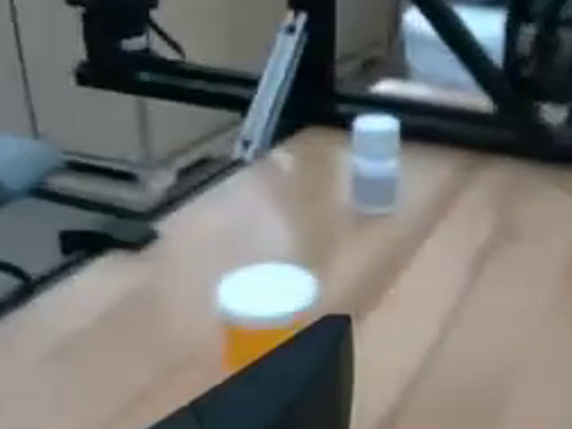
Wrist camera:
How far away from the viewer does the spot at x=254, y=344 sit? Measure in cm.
32.0 cm
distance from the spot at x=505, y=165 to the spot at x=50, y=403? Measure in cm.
41.2 cm
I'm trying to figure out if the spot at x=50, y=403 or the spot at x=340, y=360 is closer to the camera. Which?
the spot at x=340, y=360
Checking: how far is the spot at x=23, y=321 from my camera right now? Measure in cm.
43.5 cm
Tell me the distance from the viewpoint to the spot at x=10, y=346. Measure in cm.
41.6 cm
